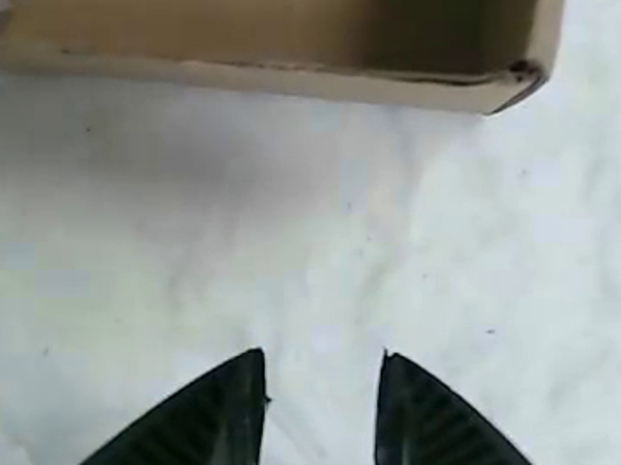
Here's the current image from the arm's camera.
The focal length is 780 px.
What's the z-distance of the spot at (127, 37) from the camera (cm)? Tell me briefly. The distance between the lens and the spot at (127, 37) is 18.1 centimeters.
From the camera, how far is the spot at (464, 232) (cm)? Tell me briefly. Relative to the camera, the spot at (464, 232) sits at a depth of 17.3 centimeters.
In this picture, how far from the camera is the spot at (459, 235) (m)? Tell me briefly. Seen from the camera, the spot at (459, 235) lies at a depth of 0.173 meters.
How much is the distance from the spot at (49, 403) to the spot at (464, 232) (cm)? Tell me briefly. The estimated distance from the spot at (464, 232) to the spot at (49, 403) is 10.6 centimeters.
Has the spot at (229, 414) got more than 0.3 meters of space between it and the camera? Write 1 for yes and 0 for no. 0
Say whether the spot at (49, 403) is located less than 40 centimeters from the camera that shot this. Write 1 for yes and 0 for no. 1
